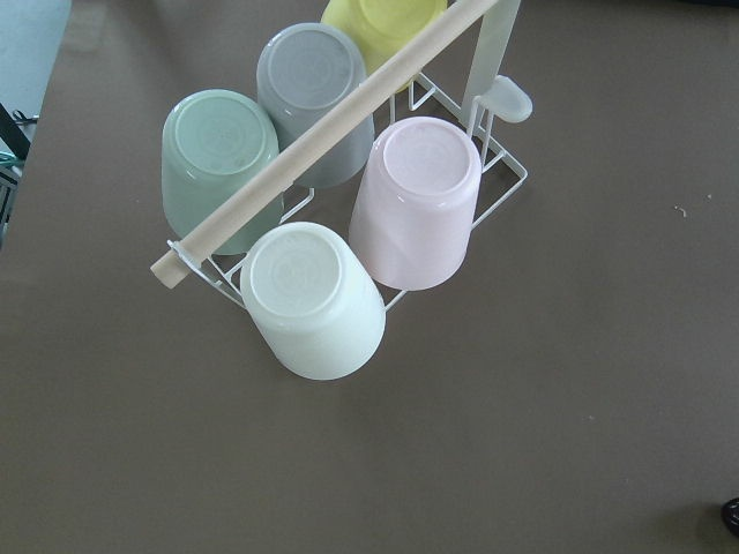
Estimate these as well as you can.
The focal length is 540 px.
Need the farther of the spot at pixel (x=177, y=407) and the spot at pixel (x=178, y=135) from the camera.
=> spot at pixel (x=177, y=407)
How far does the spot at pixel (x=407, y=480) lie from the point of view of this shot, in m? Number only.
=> 0.388
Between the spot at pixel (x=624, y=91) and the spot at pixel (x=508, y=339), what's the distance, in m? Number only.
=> 0.233
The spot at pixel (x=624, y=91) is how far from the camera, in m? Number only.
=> 0.449
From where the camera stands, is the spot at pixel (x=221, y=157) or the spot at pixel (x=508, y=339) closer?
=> spot at pixel (x=221, y=157)
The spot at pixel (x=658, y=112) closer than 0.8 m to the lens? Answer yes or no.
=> yes
